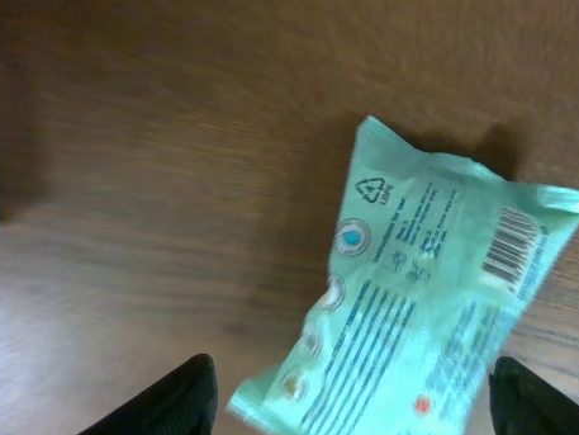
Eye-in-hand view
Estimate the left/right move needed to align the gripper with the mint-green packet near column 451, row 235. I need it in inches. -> 1.2 inches right
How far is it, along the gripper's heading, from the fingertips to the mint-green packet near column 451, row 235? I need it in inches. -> 1.7 inches
